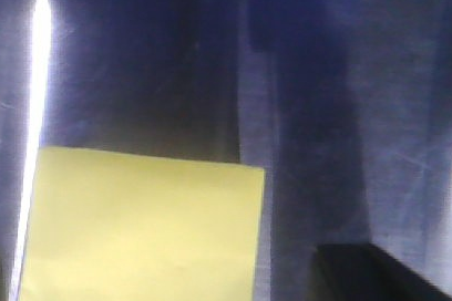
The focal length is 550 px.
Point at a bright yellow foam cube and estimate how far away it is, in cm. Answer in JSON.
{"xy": [140, 274], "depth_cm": 14.4}
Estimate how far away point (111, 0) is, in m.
0.209
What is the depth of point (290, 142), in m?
0.202
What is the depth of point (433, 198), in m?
0.199
